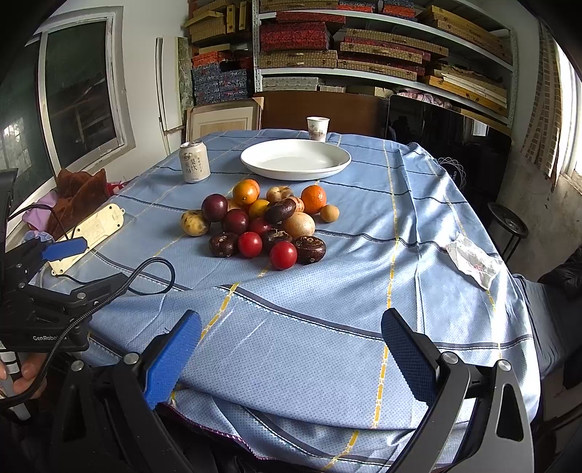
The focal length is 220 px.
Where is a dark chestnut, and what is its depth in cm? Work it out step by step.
Pixel: (277, 212)
Edges: (264, 217), (295, 204)
Apparent size = sqrt((295 - 264)^2 + (217 - 204)^2) = 34 px
Actual size: about 4.6 cm
Distance = focal length * actual size / apparent size = 220 * 4.6 / 34 = 29.8 cm
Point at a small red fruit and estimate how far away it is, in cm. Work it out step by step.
Pixel: (283, 253)
Edges: (269, 255), (297, 255)
Apparent size = 297 - 269 = 28 px
Actual size: about 3.1 cm
Distance = focal length * actual size / apparent size = 220 * 3.1 / 28 = 24.4 cm
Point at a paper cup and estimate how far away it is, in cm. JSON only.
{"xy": [316, 123], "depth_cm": 62.8}
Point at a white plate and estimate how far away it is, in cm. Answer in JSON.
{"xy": [286, 160], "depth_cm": 53.5}
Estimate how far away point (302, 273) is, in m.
0.247
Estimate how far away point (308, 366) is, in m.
0.164
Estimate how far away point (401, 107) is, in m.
1.059
